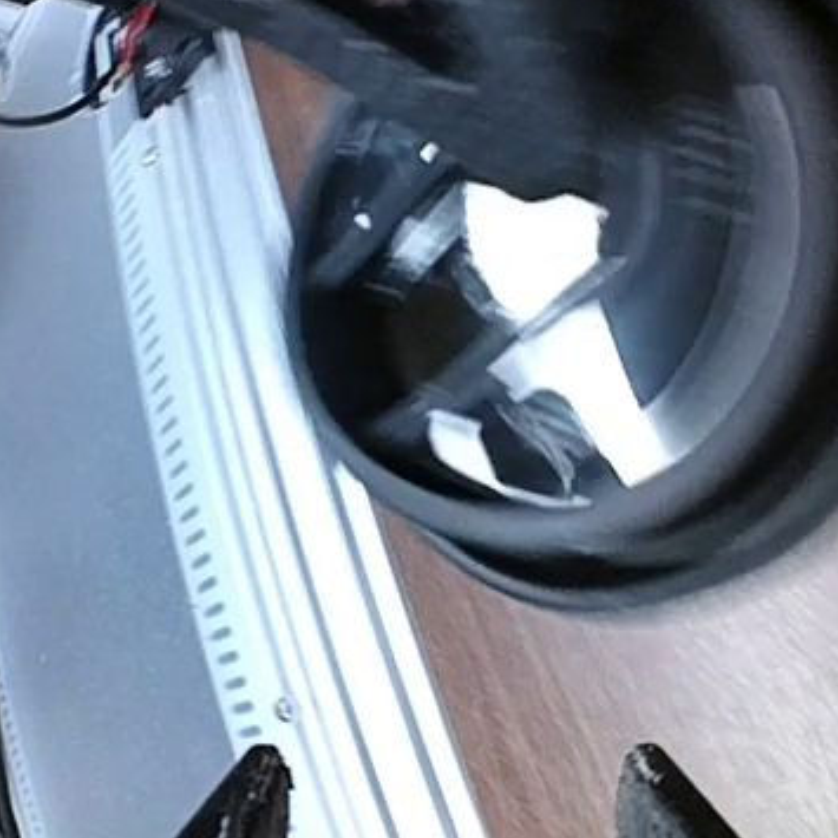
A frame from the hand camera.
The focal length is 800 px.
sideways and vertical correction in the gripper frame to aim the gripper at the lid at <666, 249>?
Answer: Right 0.8 in, then up 2.6 in
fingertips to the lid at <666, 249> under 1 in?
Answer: No
